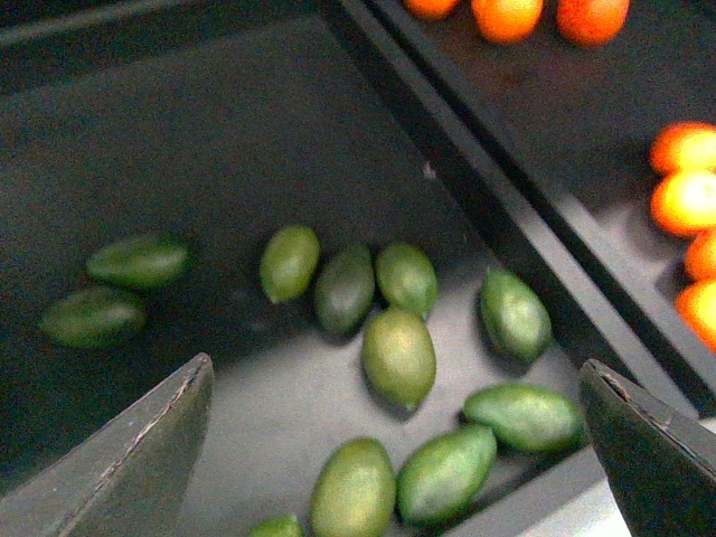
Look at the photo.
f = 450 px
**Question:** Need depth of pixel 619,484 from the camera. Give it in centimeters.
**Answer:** 8.6 centimetres.

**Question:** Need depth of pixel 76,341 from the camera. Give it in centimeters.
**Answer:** 37.1 centimetres.

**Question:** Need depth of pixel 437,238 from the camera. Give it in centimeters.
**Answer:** 48.9 centimetres.

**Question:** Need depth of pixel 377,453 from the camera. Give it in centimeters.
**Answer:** 32.9 centimetres.

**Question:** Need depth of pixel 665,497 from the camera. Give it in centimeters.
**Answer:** 7.5 centimetres.

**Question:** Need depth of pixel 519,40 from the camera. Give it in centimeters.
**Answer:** 66.1 centimetres.

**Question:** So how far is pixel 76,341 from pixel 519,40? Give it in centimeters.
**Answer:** 69.1 centimetres.

